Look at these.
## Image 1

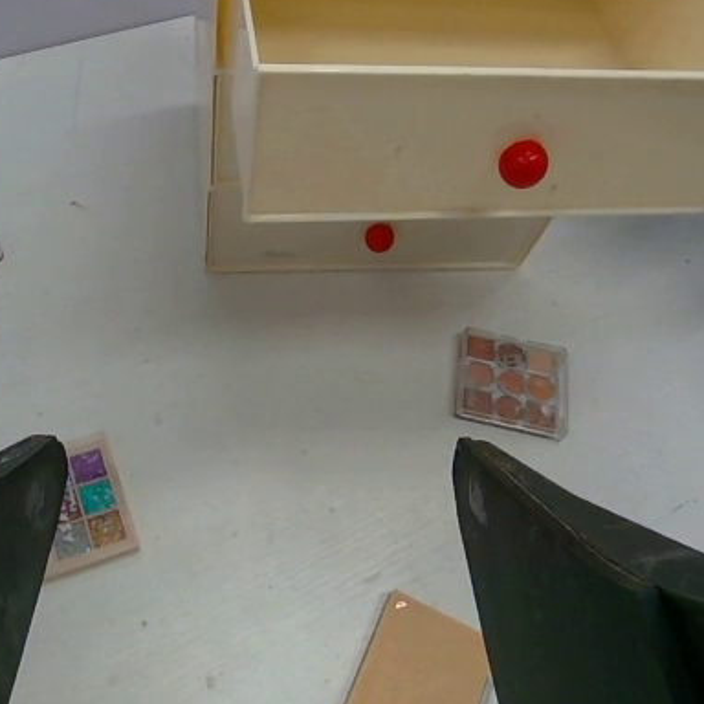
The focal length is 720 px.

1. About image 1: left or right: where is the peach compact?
Right
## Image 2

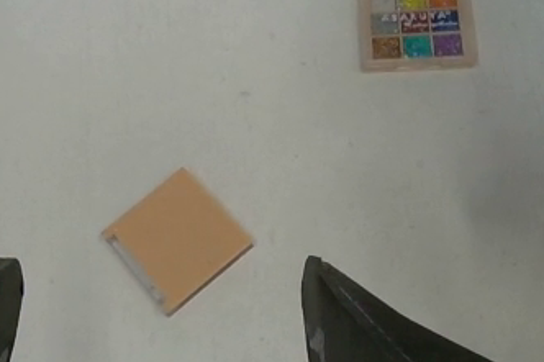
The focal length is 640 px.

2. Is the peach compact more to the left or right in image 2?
Left
